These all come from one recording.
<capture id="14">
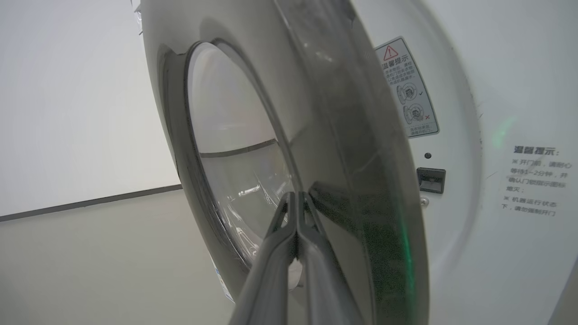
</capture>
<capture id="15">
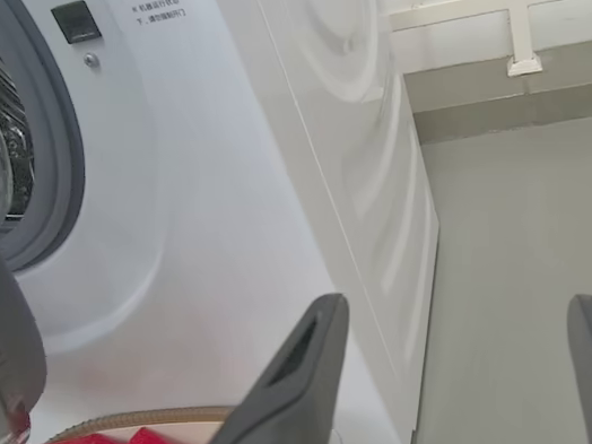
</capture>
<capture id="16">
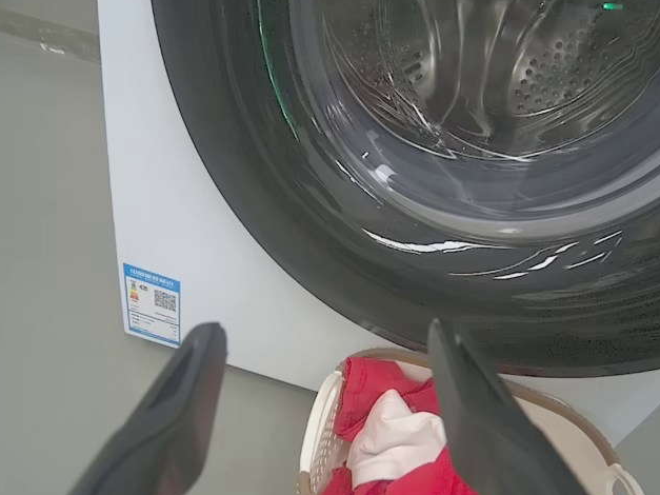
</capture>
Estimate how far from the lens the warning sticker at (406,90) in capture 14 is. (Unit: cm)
19.6
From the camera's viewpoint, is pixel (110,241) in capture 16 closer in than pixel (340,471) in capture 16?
no
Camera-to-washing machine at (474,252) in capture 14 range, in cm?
20.1
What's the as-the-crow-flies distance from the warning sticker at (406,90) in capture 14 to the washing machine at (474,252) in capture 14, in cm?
16.2
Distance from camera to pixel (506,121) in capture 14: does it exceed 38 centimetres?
no
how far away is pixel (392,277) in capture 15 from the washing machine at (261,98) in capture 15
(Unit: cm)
28.7
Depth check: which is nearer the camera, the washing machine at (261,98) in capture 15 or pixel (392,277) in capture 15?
washing machine at (261,98) in capture 15
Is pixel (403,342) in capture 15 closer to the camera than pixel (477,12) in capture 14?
no
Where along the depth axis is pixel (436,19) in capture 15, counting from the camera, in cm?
125.1
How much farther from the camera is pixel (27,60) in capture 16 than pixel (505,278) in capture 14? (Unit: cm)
90.6
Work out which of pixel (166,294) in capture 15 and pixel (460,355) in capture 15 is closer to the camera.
pixel (166,294) in capture 15
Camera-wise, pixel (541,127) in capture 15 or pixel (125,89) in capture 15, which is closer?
pixel (125,89) in capture 15
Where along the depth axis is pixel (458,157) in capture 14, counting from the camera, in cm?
18.7
